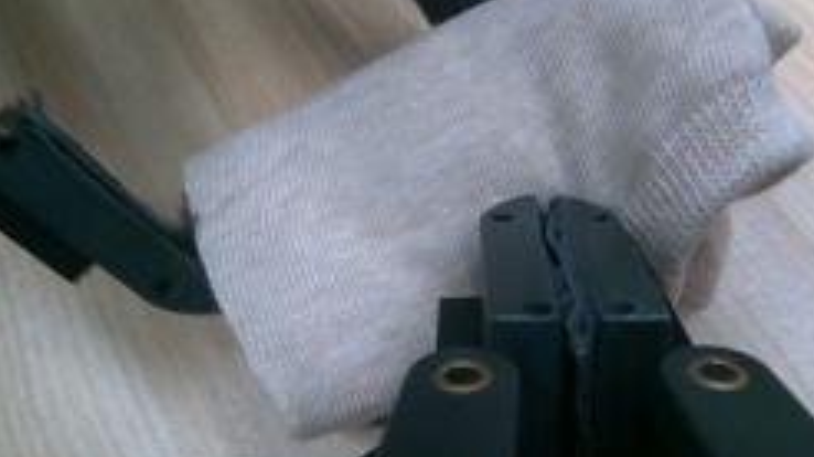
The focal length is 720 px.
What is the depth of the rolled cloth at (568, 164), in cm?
9.0
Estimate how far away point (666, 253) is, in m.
0.087
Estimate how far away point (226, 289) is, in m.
0.095
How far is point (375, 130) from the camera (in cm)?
9.7
